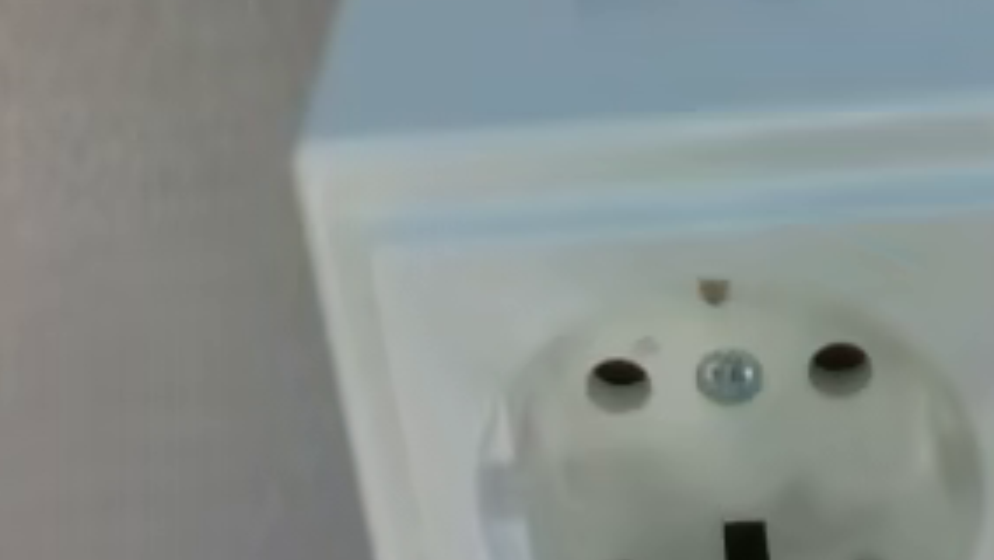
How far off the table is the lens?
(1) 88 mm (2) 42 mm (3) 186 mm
3
